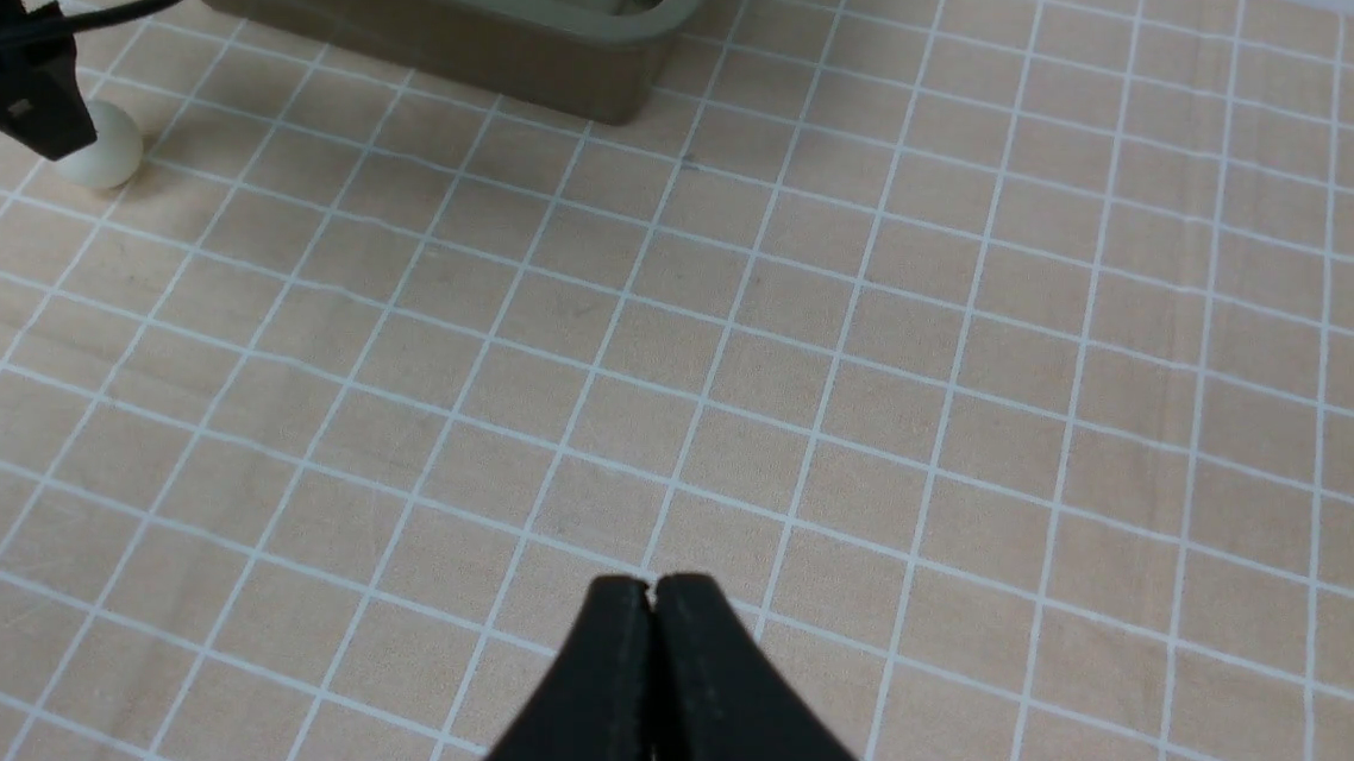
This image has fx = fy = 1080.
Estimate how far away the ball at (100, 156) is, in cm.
47.7
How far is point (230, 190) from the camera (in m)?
0.501
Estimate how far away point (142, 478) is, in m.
0.433
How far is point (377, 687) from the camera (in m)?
0.391
